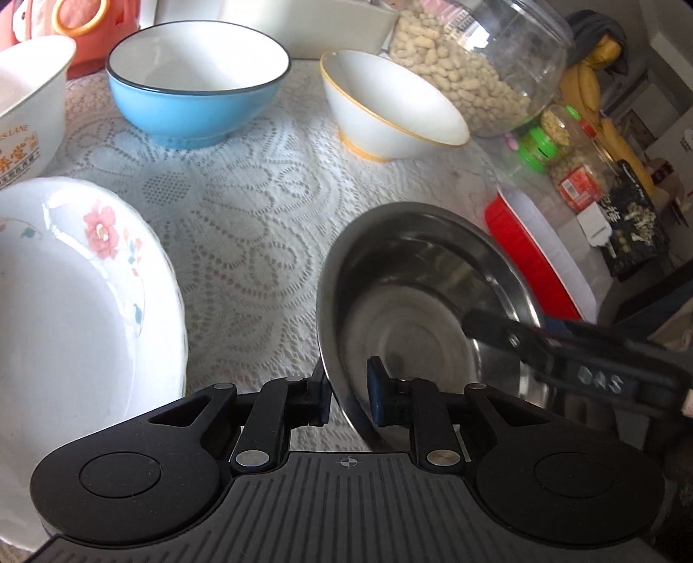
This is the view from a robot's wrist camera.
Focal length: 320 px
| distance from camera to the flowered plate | 5 in. |
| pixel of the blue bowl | column 197, row 82 |
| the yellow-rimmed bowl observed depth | 12 in. |
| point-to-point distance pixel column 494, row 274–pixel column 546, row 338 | 3 in. |
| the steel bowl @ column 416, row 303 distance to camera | 8 in. |
